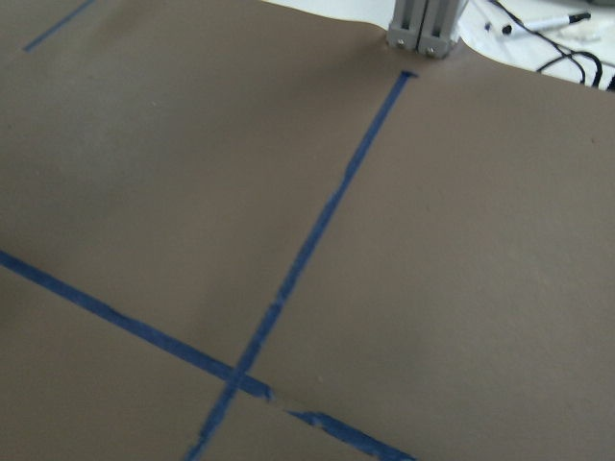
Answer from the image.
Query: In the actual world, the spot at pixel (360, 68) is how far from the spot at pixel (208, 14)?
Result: About 20.1 cm apart.
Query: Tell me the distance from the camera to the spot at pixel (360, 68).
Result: Its depth is about 46.4 cm.
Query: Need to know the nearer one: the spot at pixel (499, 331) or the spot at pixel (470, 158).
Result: I'd say the spot at pixel (499, 331).
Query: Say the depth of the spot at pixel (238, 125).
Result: Looks like 42.3 cm.
